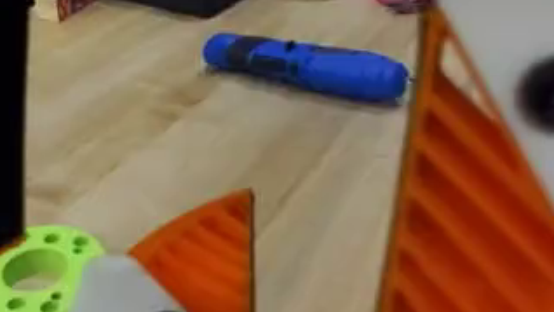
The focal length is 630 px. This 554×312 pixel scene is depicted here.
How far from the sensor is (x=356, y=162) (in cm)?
53.0

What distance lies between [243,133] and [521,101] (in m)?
0.46

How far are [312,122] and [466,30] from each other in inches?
18.85

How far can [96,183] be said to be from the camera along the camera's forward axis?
1.585 feet

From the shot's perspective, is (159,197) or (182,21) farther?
(182,21)

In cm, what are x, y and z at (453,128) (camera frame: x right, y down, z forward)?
(3.2, -0.5, 11.6)

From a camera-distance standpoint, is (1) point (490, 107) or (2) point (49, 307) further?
(2) point (49, 307)

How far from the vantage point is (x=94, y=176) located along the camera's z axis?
0.49 meters

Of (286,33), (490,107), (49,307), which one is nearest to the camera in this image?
(490,107)

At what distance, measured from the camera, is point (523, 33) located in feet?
0.33

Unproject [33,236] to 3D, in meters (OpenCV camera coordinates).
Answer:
(-0.156, 0.051, 0.397)

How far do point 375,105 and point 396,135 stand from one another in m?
0.06

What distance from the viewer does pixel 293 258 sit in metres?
0.42

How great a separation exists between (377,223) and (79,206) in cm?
21.7

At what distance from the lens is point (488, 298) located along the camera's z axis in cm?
12.5

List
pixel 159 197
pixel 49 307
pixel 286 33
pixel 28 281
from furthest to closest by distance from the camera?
pixel 286 33 > pixel 159 197 > pixel 28 281 > pixel 49 307

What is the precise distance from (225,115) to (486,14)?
1.600 ft

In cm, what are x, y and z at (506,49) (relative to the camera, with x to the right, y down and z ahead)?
(3.6, -1.7, 10.3)

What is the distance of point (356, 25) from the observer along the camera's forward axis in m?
0.80

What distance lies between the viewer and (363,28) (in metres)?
0.79

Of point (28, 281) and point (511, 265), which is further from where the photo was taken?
point (28, 281)

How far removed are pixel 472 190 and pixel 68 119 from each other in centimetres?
49.9

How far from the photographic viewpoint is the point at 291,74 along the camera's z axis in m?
0.62
